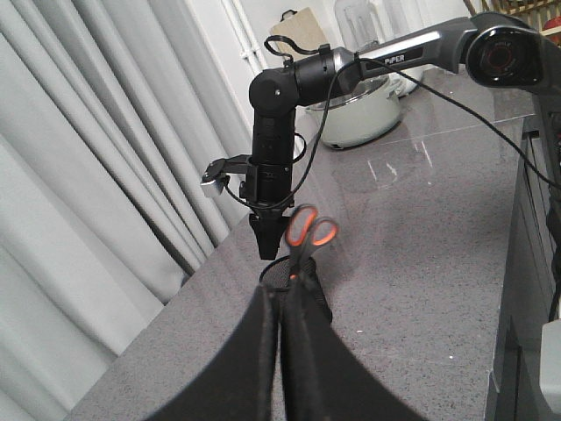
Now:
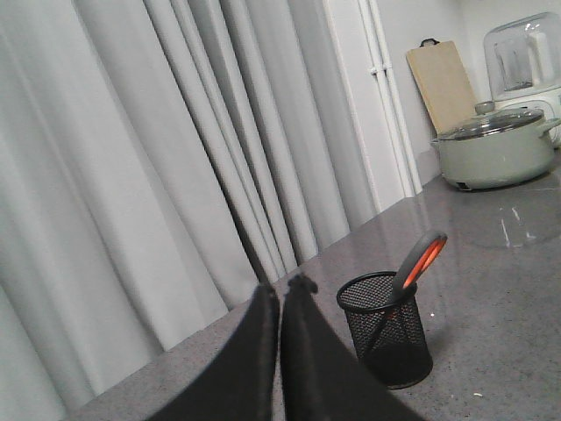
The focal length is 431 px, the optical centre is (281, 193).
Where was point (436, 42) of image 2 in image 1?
[295, 12]
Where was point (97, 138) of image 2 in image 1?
[7, 193]
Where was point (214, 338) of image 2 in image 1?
[159, 334]
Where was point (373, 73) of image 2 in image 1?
[245, 57]
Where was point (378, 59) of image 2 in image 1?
[246, 44]
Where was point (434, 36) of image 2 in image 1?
[292, 7]
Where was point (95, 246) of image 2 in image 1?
[31, 288]
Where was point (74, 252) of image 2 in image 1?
[14, 300]
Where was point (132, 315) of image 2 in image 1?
[81, 336]
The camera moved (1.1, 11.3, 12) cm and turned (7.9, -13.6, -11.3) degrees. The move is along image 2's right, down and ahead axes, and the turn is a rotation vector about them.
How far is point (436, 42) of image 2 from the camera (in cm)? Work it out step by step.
Same point in image 1: (295, 12)
Lens distortion: small
With the camera's turn undone = (295, 12) rotated by (-7.9, 13.6, 11.3) degrees = (427, 88)
Disparity in y = 88 − 42 = 46 px
Pixels from centre = 88 − 193 = -105 px
Depth = (focal length × move down − pixels from centre × move ahead) ÷ disparity = (431 × 11.3 − (-105) × 12) ÷ 46 = (4870.3 − (-1260)) ÷ 46 = 6130.3 ÷ 46 = 133.3 cm
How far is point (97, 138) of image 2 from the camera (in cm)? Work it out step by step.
Same point in image 1: (7, 193)
Lens distortion: small
With the camera's turn undone = (7, 193) rotated by (-7.9, 13.6, 11.3) degrees = (132, 211)
Disparity in y = 211 − 138 = 73 px
Pixels from centre = 211 − 193 = 18 px
Depth = (focal length × move down − pixels from centre × move ahead) ÷ disparity = (431 × 11.3 − 18 × 12) ÷ 73 = (4870.3 − 216) ÷ 73 = 4654.3 ÷ 73 = 63.8 cm
